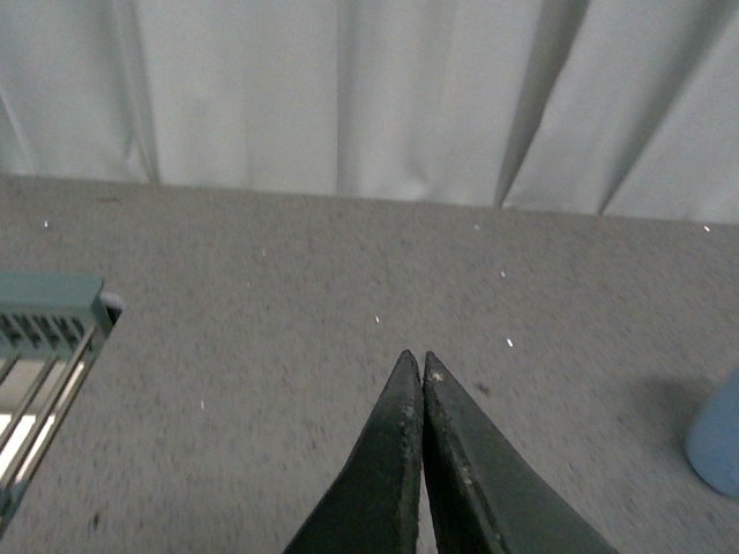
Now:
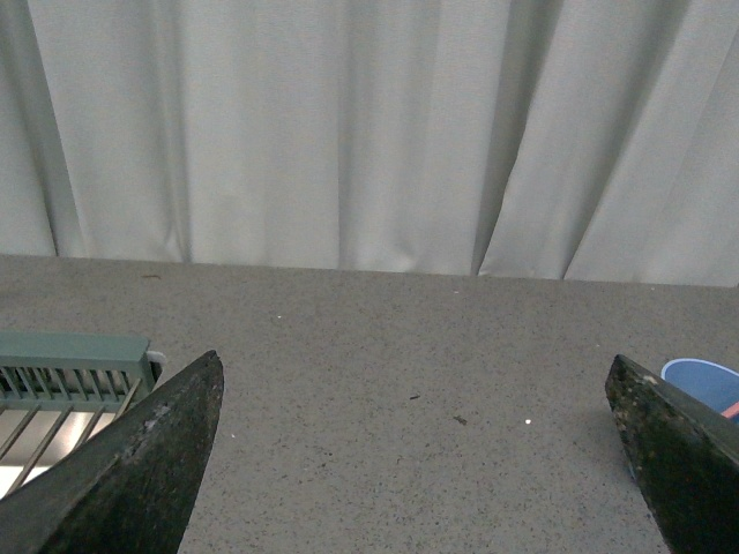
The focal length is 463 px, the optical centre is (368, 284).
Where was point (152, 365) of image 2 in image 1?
[109, 310]
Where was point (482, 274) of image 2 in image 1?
[507, 205]
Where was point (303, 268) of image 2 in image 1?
[293, 193]
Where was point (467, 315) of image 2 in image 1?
[489, 256]
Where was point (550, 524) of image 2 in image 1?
[592, 525]
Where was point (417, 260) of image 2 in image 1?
[431, 185]
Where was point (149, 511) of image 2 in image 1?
on the gripper
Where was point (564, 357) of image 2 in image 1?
[604, 310]
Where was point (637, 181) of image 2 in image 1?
[717, 92]
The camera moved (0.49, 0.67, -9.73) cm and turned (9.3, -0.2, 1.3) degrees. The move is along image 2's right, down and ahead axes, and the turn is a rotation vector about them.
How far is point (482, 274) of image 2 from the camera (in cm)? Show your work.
In image 1: (507, 205)
Lens distortion: small
Corrected for the turn = (507, 205) rotated by (-9.3, 0.2, -1.3) degrees = (506, 278)
Disparity in x = 506 - 482 = 24 px
Pixels from centre = 506 - 368 = 138 px
Depth = (focal length · move right - pixels from centre · move ahead) / disparity = (463 · 0.49 - 138 · (-9.73)) / 24 = (226.87 - (-1342.74)) / 24 = 1569.61 / 24 = 65.4 cm
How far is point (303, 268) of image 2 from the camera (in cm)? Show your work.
In image 1: (293, 193)
Lens distortion: small
Corrected for the turn = (293, 193) rotated by (-9.3, 0.2, -1.3) degrees = (295, 271)
Disparity in x = 295 - 303 = -8 px, too small to triangulate
Depth by eye ≈ 65.2 cm
